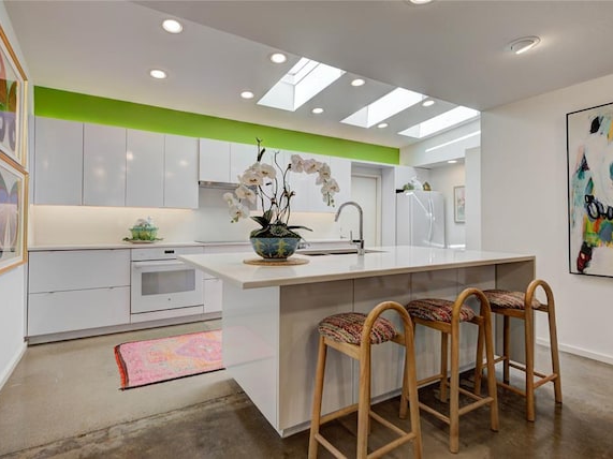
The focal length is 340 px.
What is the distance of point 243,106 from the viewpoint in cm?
421

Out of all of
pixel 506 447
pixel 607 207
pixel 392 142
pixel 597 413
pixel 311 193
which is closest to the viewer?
pixel 506 447

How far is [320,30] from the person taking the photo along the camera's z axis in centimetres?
215

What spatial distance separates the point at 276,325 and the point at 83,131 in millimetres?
3203

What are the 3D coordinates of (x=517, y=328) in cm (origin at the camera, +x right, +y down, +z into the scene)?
(161, 75, 257)

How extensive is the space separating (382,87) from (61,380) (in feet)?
12.8

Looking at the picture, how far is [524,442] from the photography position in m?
1.73

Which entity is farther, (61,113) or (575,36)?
(61,113)

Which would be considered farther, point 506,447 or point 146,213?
point 146,213

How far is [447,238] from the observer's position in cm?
605

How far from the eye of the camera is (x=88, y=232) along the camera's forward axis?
3841 millimetres

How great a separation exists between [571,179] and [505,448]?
2.36 metres

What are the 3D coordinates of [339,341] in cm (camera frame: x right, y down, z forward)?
(15, 50, 151)

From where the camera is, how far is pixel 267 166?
1.93 meters

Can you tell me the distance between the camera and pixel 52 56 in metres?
2.97

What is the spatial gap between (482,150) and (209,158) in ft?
10.3

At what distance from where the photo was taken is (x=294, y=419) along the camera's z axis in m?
1.71

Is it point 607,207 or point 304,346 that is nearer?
point 304,346

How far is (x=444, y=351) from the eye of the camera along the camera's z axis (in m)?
2.07

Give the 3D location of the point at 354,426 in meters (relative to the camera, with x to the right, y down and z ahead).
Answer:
(0.27, 1.09, 1.86)

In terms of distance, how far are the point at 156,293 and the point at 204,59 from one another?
243 cm

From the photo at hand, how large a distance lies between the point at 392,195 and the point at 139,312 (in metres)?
4.35

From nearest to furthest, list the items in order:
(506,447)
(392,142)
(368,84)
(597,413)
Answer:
(506,447)
(597,413)
(368,84)
(392,142)
